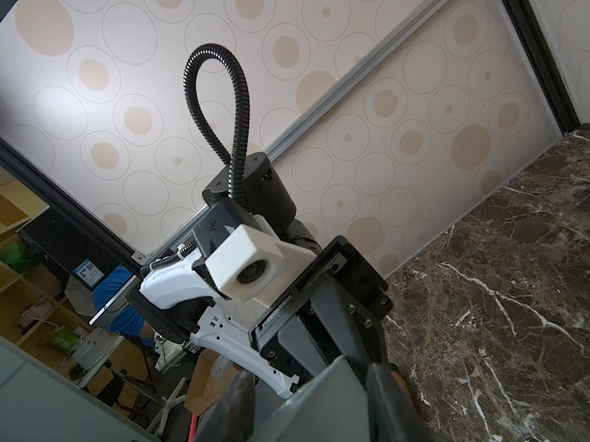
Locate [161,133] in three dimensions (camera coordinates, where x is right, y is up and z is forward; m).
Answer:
(-0.298, 0.187, 0.702)

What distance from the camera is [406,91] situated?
68.7 cm

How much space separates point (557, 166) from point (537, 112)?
0.542 feet

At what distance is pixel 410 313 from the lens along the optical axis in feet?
2.144

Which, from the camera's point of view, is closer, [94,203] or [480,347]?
[480,347]

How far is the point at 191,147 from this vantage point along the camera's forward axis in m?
0.716

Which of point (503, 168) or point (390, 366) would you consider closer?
point (390, 366)

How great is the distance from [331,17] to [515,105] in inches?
19.20

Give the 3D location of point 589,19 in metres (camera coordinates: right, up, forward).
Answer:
(0.551, 0.354, 0.523)

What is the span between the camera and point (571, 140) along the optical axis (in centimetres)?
65.2

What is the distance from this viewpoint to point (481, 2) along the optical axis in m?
0.628

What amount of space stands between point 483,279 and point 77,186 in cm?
90.3

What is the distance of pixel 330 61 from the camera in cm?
66.3

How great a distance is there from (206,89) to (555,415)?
787mm

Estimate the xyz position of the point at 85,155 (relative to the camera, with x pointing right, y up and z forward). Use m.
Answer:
(-0.468, 0.139, 0.712)

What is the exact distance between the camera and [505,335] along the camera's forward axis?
0.485 m

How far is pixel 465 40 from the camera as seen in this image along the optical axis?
0.654 m

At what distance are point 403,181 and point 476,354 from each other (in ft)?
1.317

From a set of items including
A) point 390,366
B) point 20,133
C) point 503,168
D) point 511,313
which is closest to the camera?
point 511,313

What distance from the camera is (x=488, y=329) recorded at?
20.08 inches

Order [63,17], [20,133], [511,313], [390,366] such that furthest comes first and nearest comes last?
[20,133] > [63,17] > [390,366] > [511,313]

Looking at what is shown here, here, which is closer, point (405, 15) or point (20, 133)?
point (405, 15)

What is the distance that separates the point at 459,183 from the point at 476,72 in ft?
0.817
